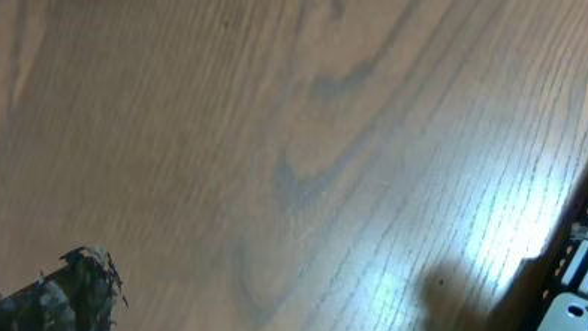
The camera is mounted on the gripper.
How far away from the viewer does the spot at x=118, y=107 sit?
I'd estimate 34.5 centimeters.
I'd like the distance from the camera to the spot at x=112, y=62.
Around 33.9 centimeters.
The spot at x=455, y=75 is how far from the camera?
Somewhere near 31.7 centimeters.
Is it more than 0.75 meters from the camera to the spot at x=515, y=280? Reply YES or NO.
NO.
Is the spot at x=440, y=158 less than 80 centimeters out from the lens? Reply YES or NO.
YES.
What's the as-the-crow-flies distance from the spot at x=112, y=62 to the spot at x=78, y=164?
About 7.6 centimeters apart.
